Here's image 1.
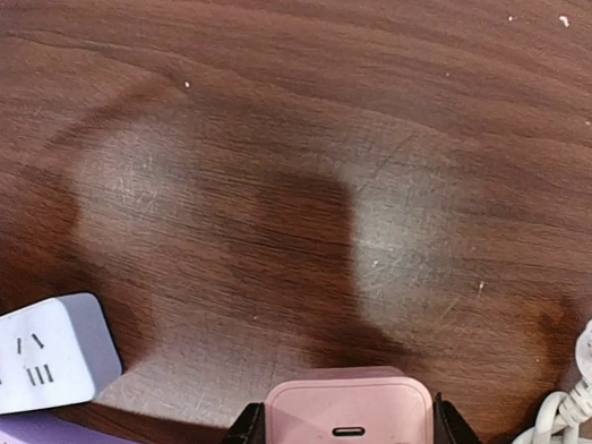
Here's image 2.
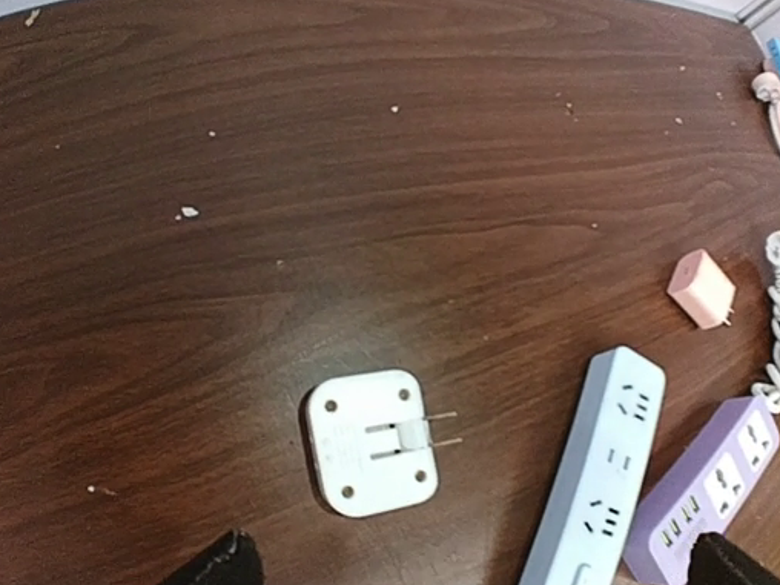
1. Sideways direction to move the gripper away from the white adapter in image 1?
Right
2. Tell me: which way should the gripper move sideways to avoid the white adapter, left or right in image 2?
Left
